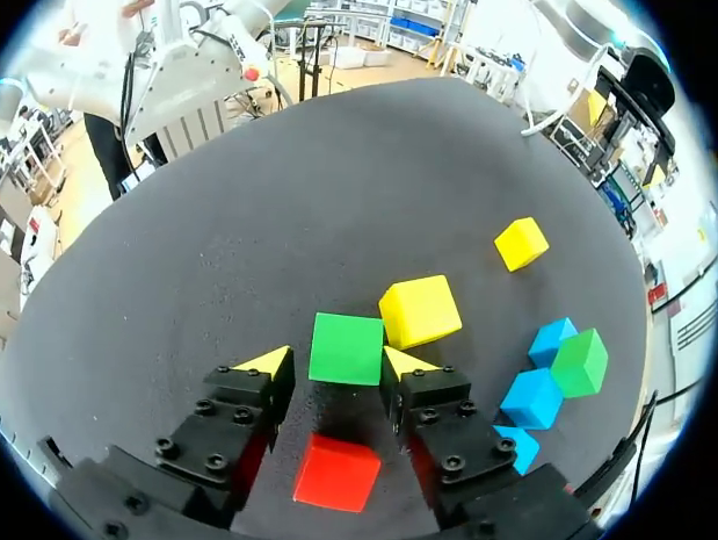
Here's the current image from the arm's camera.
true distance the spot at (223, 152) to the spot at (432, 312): 211 millimetres
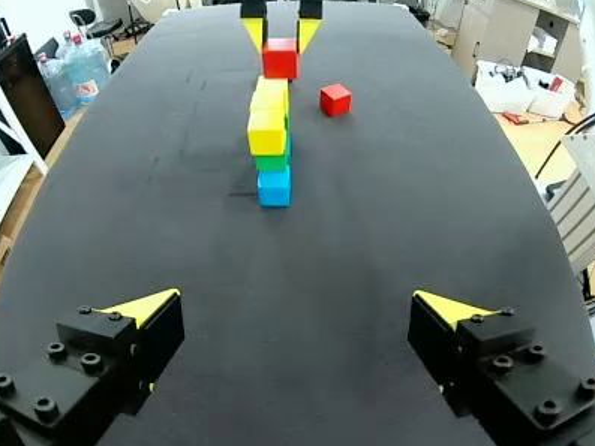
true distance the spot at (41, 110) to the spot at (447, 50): 2950 millimetres
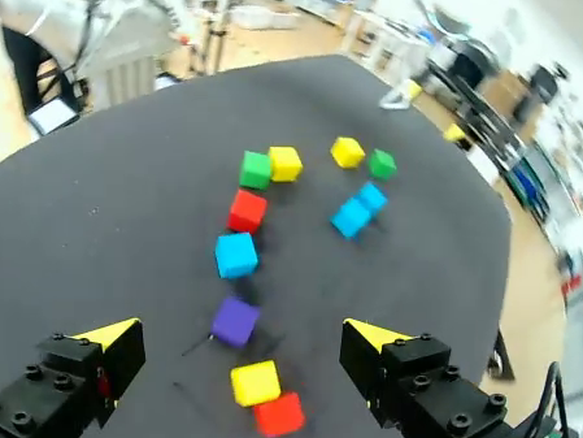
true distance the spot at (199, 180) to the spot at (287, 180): 108 millimetres
